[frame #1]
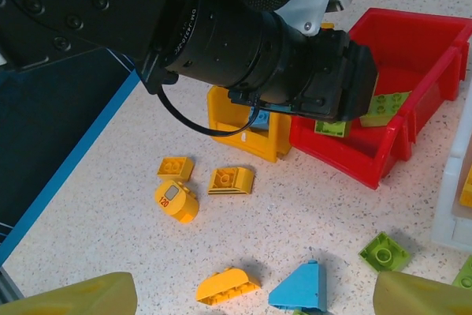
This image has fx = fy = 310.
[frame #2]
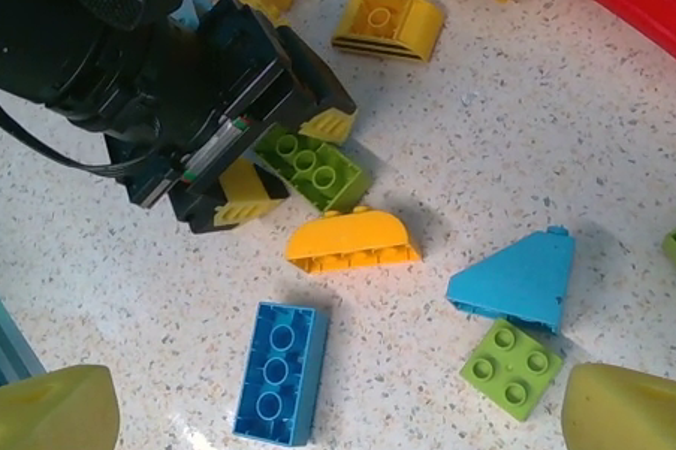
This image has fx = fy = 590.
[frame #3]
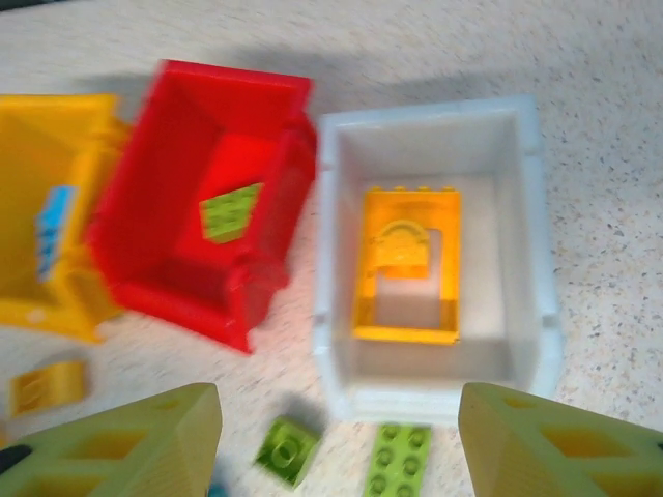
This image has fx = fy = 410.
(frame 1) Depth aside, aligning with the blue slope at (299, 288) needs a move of 4.4 centimeters to the right and 14.8 centimeters down.
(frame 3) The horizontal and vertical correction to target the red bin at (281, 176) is 3.4 centimeters to the left and 0.5 centimeters up.
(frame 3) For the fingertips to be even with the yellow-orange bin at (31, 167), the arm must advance 27.4 centimeters.
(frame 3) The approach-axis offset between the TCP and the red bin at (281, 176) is 17.3 centimeters.
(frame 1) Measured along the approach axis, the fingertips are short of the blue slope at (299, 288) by 13.9 centimeters.
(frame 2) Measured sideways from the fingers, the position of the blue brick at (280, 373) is 2.6 centimeters to the left.
